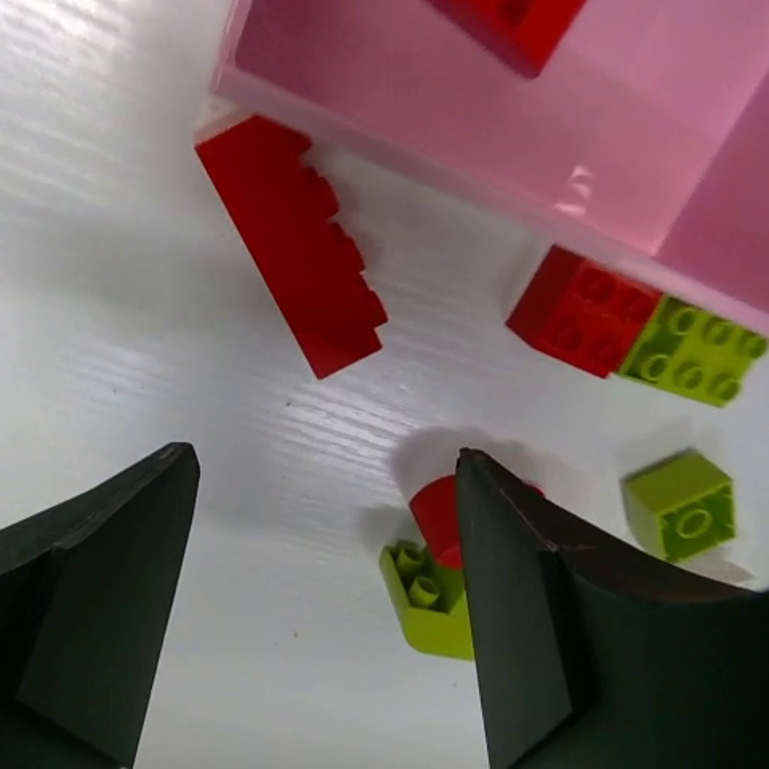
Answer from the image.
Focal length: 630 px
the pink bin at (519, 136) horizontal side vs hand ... Right
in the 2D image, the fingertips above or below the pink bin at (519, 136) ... Below
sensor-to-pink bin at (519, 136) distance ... 17.3 centimetres
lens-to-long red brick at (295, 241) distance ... 14.6 centimetres
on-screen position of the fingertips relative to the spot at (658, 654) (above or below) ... Above
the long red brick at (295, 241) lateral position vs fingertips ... 0.5 centimetres left
